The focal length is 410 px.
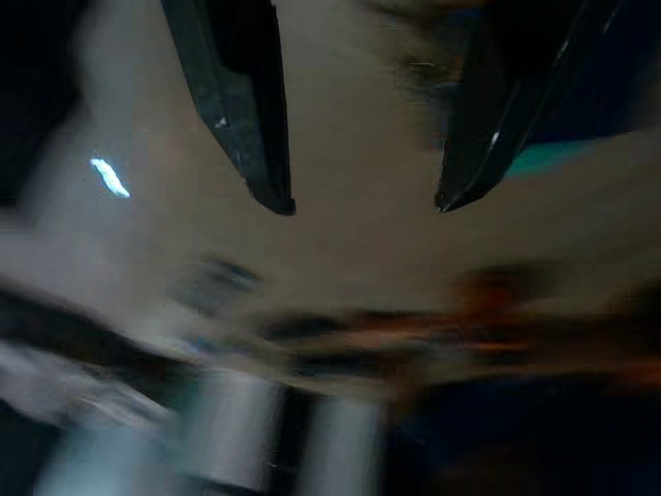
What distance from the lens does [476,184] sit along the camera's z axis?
0.288ft

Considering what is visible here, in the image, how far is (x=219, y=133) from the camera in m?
0.08

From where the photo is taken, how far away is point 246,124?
73 mm

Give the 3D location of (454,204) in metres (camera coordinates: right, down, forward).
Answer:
(0.030, -0.013, 0.102)

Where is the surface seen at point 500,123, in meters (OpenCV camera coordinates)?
(0.029, -0.023, 0.072)

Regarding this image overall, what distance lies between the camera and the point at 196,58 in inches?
2.55

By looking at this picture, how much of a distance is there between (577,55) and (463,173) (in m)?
0.03

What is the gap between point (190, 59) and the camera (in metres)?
0.07

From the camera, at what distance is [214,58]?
64 mm

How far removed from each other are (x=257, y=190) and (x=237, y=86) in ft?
0.09

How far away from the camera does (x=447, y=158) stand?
100mm

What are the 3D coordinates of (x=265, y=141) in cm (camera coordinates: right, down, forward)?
(-1.3, -2.2, 7.7)

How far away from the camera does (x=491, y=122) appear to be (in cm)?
7.5

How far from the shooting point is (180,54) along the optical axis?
0.216ft
